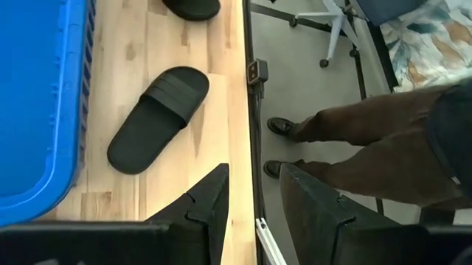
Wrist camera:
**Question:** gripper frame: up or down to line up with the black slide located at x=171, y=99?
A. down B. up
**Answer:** A

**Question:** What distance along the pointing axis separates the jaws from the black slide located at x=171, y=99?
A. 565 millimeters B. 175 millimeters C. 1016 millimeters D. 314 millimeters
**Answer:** D

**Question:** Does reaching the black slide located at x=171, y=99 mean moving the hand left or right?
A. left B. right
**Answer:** A

